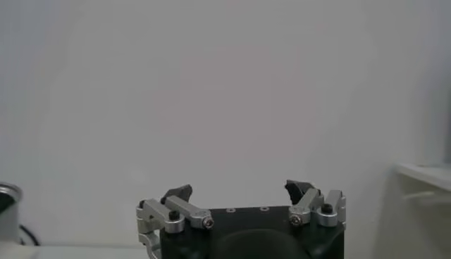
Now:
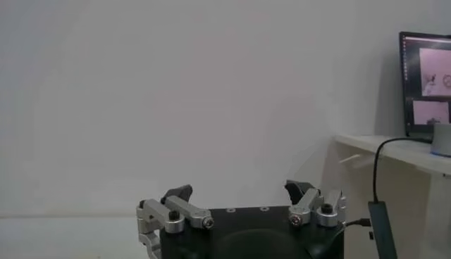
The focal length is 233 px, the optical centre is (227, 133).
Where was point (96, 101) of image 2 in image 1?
[141, 132]
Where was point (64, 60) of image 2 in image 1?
[112, 92]
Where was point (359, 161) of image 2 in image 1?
[430, 199]
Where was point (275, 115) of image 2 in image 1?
[326, 145]
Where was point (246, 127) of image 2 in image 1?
[294, 157]
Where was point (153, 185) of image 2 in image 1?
hidden
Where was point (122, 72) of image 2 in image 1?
[166, 102]
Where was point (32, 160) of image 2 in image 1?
[80, 190]
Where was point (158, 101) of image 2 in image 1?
[202, 131]
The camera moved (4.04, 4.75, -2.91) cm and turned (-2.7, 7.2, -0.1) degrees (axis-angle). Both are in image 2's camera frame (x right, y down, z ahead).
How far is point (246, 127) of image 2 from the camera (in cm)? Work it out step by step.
Match in image 1: (294, 157)
Lens distortion: small
With the camera's turn undone = (294, 157) rotated by (2.7, -7.2, 0.1) degrees = (263, 146)
Parallax in y = 146 - 127 = 19 px
Pixels from centre = 146 - 133 = 13 px
Depth = (focal length × move down - pixels from centre × move ahead) / parallax = (233 × 4.75 - 13 × (-2.91)) / 19 = (1106.75 - (-37.83)) / 19 = 1144.58 / 19 = 60.2 cm
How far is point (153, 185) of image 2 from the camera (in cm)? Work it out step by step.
Match in image 1: hidden, so can't triangulate
Estimated depth ≈ 58.5 cm
